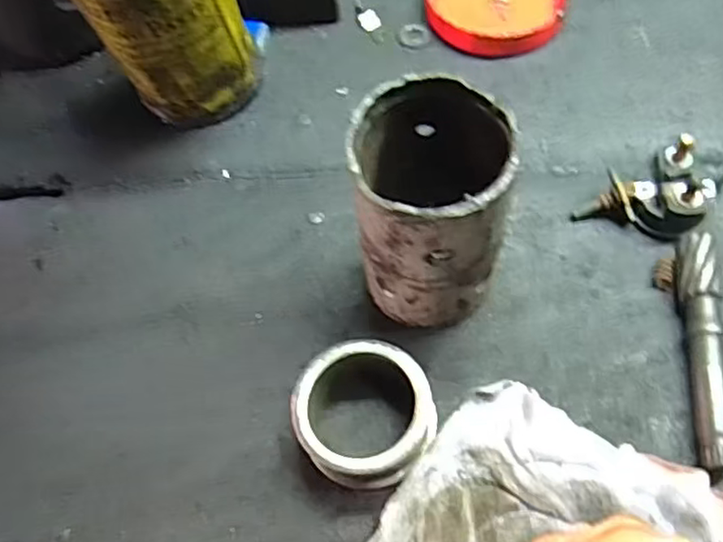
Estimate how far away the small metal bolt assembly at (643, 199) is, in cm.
34.9
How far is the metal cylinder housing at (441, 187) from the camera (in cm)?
29.8
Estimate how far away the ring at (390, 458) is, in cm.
30.1
